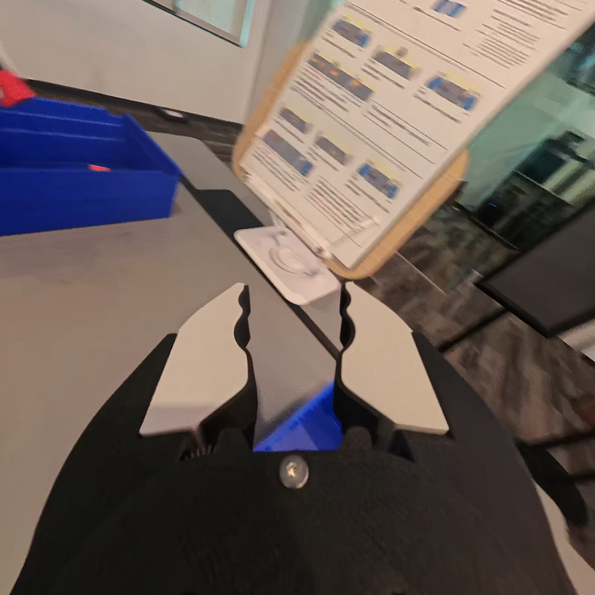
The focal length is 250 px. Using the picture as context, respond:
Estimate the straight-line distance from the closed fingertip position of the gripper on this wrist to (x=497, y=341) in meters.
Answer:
2.916

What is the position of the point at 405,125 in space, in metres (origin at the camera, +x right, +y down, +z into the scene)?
(0.145, -0.231, 0.335)

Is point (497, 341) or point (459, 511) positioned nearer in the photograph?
point (459, 511)

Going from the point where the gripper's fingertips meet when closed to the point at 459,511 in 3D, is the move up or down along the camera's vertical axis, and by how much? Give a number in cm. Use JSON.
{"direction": "down", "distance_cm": 4.5}

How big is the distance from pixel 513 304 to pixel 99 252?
94.0 cm

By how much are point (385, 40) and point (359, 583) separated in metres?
0.516

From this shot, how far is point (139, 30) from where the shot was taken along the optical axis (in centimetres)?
207.9

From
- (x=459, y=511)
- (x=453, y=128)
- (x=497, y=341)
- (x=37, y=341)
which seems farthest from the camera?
(x=497, y=341)

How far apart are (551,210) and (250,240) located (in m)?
6.325

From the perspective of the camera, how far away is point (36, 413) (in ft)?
0.799

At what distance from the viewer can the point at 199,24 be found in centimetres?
231.4

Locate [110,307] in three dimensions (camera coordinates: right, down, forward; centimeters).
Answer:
(-25.4, 1.4, 33.9)

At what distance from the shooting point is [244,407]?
7.3 centimetres

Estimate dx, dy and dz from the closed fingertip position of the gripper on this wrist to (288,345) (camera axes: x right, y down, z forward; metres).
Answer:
(-0.014, 0.087, 0.276)

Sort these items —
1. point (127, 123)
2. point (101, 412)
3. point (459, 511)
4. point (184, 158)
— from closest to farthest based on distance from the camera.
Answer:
1. point (459, 511)
2. point (101, 412)
3. point (127, 123)
4. point (184, 158)

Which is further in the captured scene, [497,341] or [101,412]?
[497,341]

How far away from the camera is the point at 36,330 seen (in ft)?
0.943

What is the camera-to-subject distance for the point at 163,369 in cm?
7.8

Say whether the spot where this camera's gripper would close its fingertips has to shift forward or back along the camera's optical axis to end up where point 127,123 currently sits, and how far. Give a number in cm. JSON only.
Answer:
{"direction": "forward", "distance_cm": 34.9}

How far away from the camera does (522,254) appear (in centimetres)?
61.3

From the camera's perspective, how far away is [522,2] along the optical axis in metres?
0.306

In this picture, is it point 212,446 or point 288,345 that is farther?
point 288,345

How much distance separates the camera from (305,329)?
0.458 meters

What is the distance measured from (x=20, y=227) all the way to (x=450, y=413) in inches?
20.74

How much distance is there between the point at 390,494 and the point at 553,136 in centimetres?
678.4

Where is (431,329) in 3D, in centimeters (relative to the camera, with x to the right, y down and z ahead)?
(107.2, 25.8, 199.1)

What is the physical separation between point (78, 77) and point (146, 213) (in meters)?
2.731
